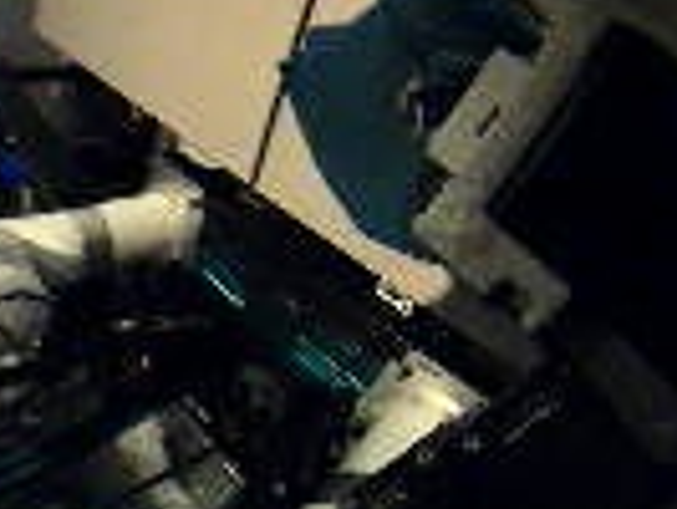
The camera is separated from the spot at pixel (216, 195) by 52.1 cm.
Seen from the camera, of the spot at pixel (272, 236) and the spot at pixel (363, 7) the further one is the spot at pixel (272, 236).
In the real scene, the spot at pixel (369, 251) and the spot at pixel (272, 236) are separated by 18.3 cm, point to point.
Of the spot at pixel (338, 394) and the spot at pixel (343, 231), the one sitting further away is the spot at pixel (338, 394).
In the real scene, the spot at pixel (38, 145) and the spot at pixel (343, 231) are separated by 68.7 cm, point to point.
